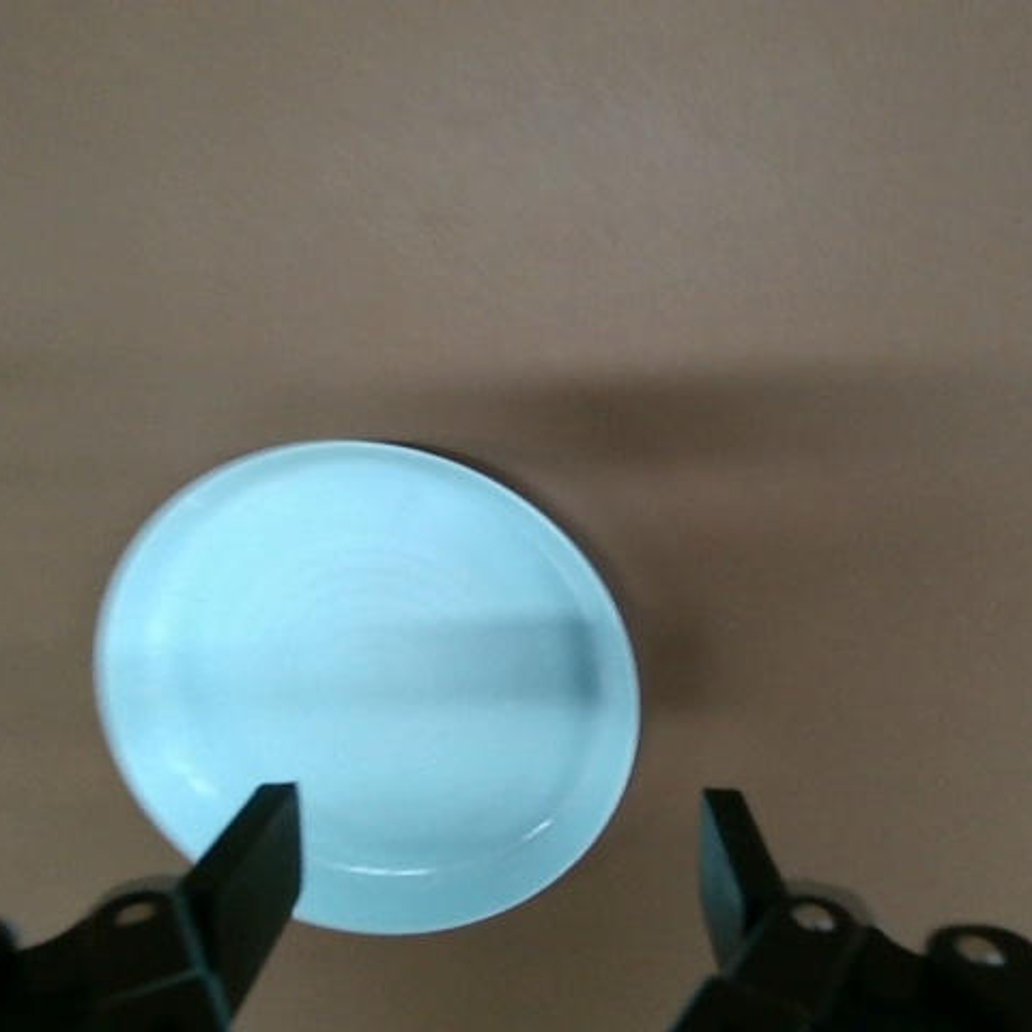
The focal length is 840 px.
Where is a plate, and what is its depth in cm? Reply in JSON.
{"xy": [353, 622], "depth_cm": 29.1}
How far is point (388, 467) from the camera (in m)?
0.275
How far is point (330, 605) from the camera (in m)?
0.290
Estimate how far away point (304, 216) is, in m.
0.258
